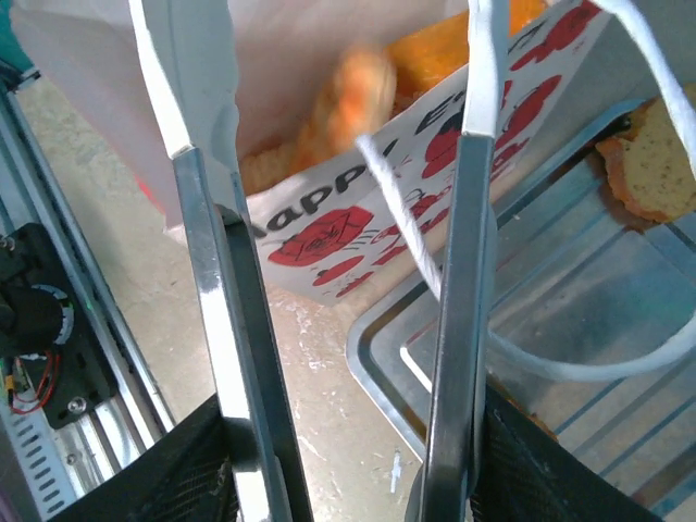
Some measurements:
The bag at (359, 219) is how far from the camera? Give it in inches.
7.9
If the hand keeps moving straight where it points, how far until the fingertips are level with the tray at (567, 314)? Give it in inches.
8.9
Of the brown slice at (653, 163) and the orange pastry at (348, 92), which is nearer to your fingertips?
orange pastry
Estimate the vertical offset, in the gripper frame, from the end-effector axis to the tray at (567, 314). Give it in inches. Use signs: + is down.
5.2
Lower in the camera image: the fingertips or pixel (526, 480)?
pixel (526, 480)
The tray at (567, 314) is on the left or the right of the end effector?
right
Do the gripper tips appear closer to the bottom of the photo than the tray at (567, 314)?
yes
